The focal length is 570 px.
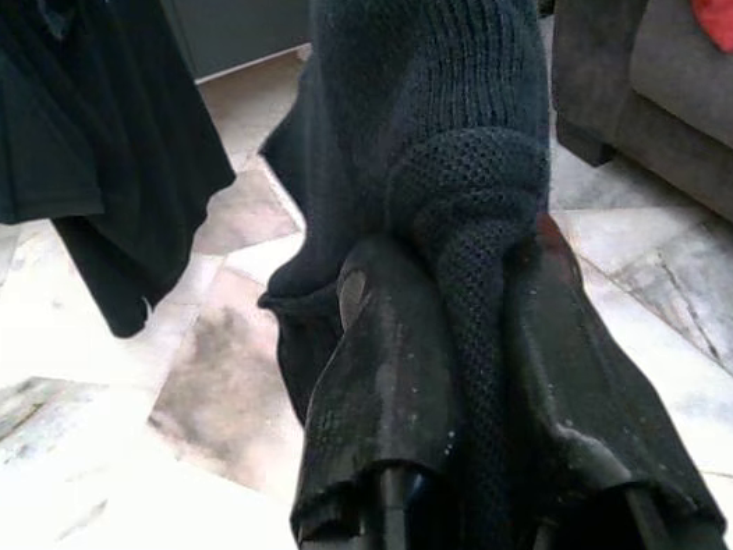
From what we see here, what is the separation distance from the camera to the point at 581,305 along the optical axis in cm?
6.7

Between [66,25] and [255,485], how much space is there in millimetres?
623

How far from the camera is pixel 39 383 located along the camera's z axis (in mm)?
949

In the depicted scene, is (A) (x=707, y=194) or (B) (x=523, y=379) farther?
(A) (x=707, y=194)

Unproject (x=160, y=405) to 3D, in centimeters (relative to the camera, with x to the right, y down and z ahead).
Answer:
(-32.9, 21.0, 90.2)

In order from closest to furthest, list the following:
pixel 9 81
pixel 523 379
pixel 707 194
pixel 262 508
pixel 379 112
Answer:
pixel 523 379 → pixel 379 112 → pixel 9 81 → pixel 262 508 → pixel 707 194

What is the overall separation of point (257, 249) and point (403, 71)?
1.063 meters

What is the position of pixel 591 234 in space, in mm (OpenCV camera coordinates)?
(424, -76, 1074)

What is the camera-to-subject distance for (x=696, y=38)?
83.6 cm

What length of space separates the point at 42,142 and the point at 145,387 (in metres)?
0.475

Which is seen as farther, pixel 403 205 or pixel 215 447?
pixel 215 447

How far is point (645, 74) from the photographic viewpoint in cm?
93.4

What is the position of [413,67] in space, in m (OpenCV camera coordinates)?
(0.007, -0.030, 0.081)

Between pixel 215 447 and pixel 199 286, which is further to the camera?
pixel 199 286

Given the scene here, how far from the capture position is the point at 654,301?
0.961m

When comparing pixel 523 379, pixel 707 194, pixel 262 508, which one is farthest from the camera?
pixel 707 194

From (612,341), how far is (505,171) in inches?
0.96

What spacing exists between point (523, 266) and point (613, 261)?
3.442ft

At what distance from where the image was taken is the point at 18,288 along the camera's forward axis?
110.1cm

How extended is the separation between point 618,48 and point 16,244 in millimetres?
1242

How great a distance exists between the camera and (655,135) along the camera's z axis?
0.994m

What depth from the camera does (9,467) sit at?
85.2cm

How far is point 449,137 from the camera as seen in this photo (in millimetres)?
74
